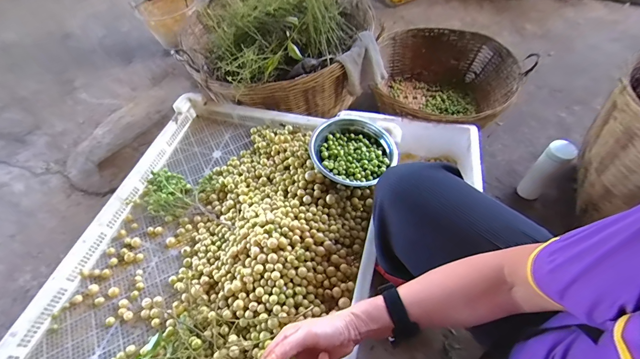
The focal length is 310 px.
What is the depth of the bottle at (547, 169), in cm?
83.9
